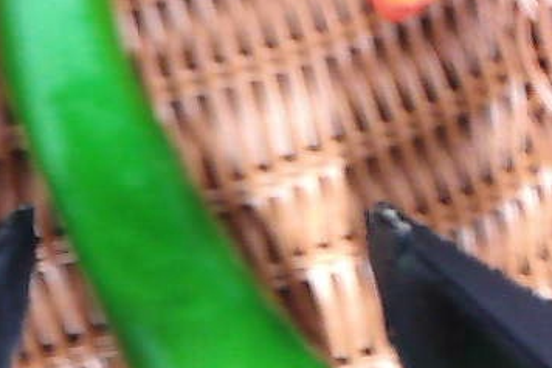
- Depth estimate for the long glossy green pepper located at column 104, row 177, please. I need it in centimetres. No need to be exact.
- Maybe 12 centimeters.
